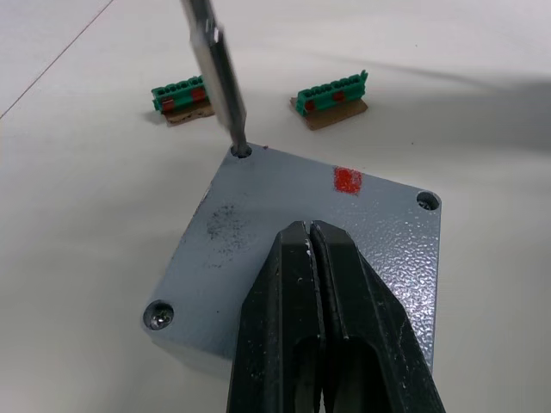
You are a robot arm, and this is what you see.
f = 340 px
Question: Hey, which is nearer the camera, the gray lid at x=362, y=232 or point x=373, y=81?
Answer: Closer: the gray lid at x=362, y=232

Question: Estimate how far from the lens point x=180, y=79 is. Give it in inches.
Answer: That's 8.4 inches.

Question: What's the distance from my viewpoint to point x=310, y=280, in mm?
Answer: Roughly 70 millimetres from the viewpoint.

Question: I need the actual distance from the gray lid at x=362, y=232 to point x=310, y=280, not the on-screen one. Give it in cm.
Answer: Roughly 3.5 centimetres.

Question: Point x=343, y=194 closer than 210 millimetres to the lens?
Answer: Yep.

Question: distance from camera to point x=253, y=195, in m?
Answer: About 0.104 metres from the camera.

